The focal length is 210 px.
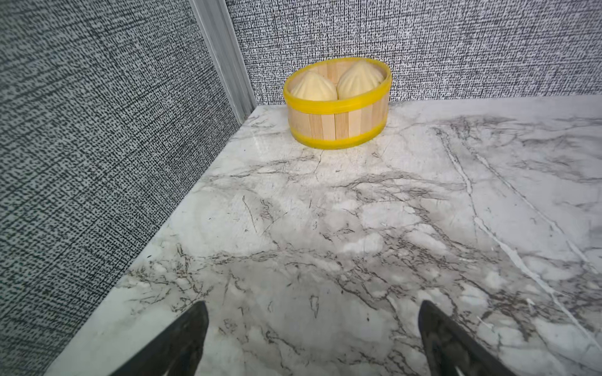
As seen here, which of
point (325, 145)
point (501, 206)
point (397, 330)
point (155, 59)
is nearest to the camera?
point (397, 330)

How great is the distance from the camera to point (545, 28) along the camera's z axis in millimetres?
294

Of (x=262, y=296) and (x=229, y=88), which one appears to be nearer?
(x=262, y=296)

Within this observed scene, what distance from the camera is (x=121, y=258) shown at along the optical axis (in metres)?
0.26

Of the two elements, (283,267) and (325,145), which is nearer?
(283,267)

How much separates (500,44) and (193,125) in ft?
1.69

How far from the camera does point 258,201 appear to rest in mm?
247

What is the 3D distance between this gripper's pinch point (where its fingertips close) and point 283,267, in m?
0.10

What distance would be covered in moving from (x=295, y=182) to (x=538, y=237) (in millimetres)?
229

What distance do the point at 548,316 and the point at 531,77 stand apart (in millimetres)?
360

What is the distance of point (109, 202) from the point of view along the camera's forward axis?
270 millimetres

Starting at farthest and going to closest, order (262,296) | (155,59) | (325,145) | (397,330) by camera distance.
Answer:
(155,59)
(325,145)
(262,296)
(397,330)

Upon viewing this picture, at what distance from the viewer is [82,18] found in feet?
0.82

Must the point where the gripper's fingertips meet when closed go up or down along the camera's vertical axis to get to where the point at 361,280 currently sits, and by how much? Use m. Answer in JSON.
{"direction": "down", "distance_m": 0.019}

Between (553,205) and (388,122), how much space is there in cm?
19.4

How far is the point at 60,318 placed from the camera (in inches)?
8.08

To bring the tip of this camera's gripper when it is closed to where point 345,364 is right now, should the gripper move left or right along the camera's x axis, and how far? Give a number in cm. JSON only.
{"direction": "right", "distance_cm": 2.5}

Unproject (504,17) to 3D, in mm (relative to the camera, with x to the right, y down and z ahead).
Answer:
(284, -236, 304)

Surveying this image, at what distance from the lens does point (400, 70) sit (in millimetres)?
376

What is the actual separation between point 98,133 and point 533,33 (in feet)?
2.01

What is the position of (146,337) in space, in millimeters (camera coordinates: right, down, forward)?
(-130, 111, 169)

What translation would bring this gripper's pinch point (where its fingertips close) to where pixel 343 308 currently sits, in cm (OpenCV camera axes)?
(2.8, 3.5, 6.8)

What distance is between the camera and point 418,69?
36.8 cm

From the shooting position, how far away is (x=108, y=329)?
0.18 metres

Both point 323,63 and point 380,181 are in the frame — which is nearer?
point 380,181

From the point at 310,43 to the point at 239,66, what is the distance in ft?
0.50

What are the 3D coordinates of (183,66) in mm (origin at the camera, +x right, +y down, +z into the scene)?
(-221, -208, 375)
